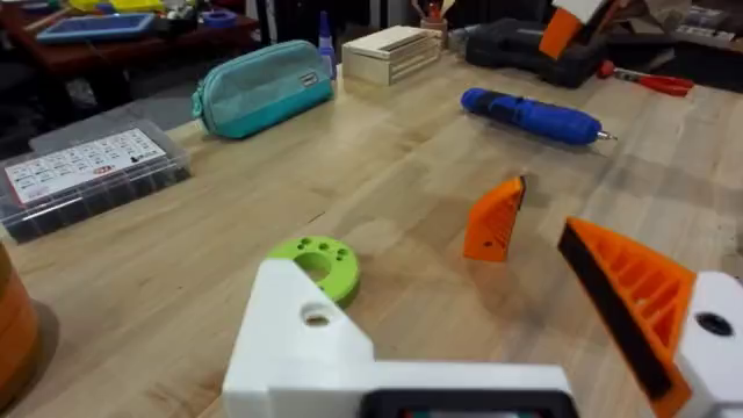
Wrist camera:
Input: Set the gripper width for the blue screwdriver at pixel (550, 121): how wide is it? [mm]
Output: I'd estimate 42mm.
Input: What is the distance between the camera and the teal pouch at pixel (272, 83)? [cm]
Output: 64.0cm or so.
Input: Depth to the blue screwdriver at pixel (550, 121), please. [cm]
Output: The depth is 59.0cm.
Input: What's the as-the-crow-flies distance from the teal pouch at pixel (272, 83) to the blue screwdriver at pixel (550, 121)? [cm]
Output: My estimate is 40.9cm.
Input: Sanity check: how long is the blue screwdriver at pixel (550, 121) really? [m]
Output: I'd guess 0.230m.
